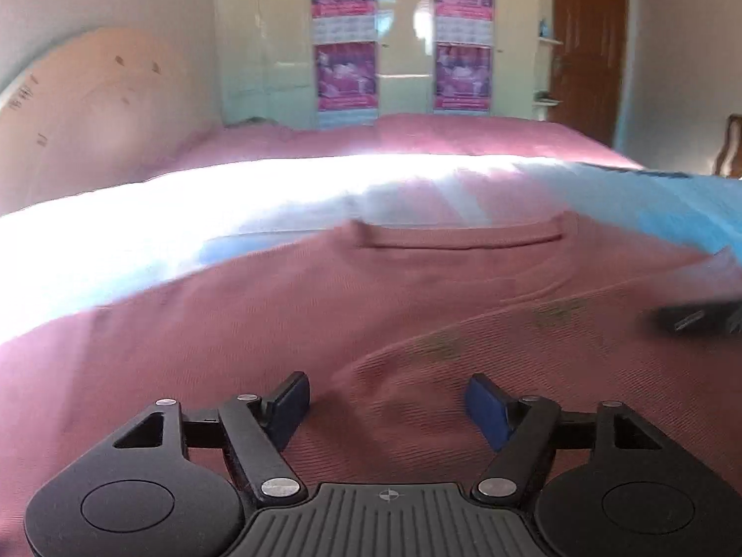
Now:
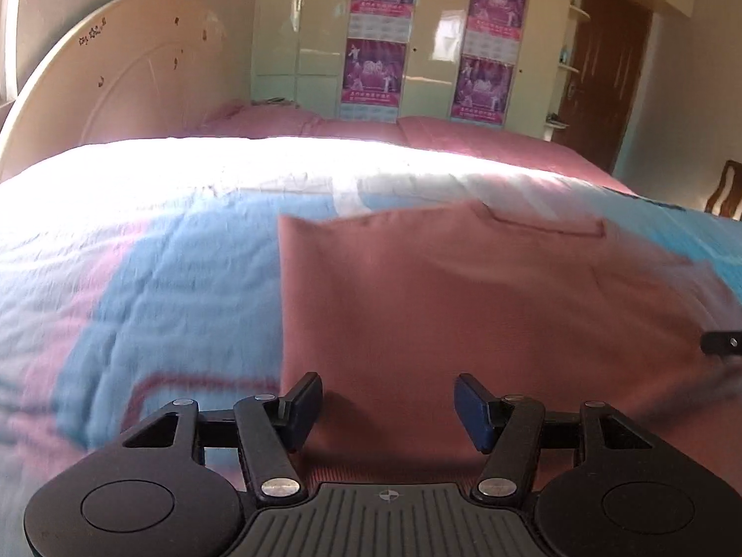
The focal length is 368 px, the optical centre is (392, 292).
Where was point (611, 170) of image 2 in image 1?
[610, 142]
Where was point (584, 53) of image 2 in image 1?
[565, 23]
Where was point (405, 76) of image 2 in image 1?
[380, 75]
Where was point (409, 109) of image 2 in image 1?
[389, 108]
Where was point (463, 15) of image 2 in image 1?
[430, 2]
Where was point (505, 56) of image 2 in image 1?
[481, 38]
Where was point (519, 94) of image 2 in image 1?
[502, 76]
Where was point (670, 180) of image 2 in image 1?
[673, 144]
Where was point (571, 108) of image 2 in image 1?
[559, 83]
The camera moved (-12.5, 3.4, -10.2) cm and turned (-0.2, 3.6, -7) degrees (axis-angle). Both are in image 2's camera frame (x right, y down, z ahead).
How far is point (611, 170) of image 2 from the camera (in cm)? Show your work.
Match in image 1: (610, 142)
Lens distortion: too large to triangulate
Depth ≈ 318.2 cm
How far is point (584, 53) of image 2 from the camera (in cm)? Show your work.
Match in image 1: (565, 23)
Lens distortion: too large to triangulate
Depth ≈ 242.8 cm
